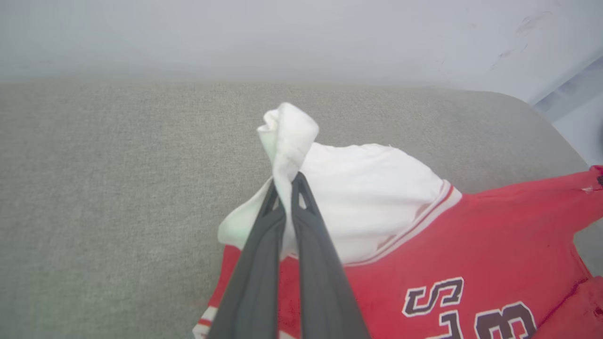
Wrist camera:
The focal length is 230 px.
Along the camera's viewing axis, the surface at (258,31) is 42 centimeters out.
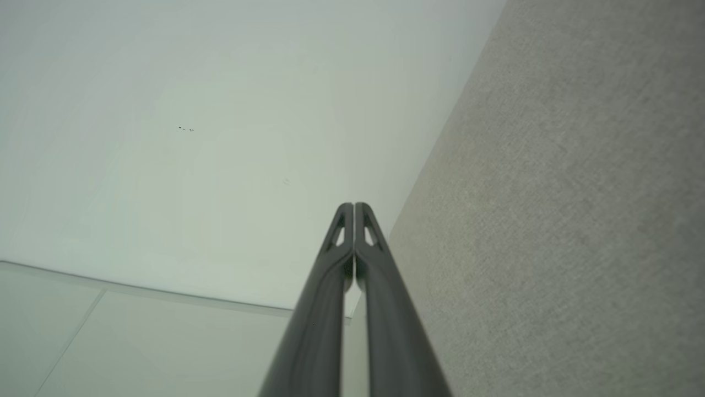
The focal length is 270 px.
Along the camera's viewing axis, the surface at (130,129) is 56 centimeters out.
